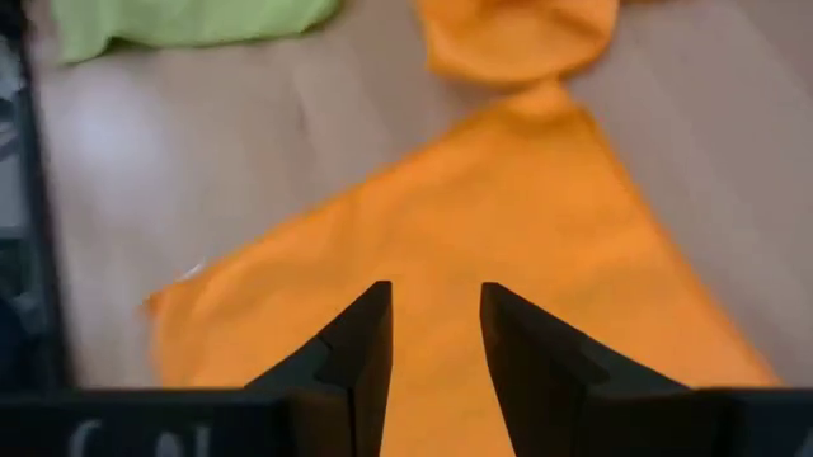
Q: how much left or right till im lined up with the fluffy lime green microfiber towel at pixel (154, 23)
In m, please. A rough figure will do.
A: left: 0.21
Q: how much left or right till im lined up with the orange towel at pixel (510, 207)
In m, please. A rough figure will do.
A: right: 0.04
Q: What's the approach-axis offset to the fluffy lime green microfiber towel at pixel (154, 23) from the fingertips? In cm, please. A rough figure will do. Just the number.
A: 25
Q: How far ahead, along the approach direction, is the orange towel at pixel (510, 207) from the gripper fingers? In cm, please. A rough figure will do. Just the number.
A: 12
